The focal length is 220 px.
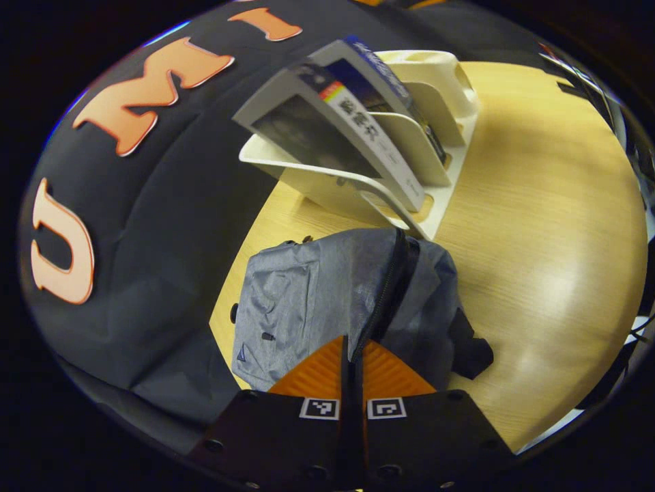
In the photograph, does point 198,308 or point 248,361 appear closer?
point 248,361

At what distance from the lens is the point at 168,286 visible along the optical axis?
1.529 ft

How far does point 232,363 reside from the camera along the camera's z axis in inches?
13.60

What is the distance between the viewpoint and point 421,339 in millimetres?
160

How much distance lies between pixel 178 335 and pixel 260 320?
44.0cm

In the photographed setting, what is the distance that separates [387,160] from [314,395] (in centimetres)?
22.0

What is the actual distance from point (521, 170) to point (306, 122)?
264 mm

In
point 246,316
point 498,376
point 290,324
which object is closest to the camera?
point 498,376

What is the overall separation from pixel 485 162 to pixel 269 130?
28.4 centimetres

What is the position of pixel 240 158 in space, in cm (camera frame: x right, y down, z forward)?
(-12.9, -14.4, 27.6)

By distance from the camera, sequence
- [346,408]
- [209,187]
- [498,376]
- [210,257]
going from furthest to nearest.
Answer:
1. [210,257]
2. [209,187]
3. [498,376]
4. [346,408]

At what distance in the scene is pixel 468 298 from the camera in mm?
184

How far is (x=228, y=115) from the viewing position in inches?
15.92

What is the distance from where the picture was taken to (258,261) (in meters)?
0.414

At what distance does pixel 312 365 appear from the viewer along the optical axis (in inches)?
3.83

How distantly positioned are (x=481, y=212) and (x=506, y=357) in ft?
0.605

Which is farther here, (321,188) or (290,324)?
(290,324)

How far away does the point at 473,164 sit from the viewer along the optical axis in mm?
226

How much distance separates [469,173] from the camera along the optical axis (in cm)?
22.7

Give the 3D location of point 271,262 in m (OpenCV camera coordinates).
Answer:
(-0.101, 0.033, 0.380)

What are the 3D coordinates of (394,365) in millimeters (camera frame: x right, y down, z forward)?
(33, 71, 93)

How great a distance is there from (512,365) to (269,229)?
0.540 m

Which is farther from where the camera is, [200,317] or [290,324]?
[200,317]
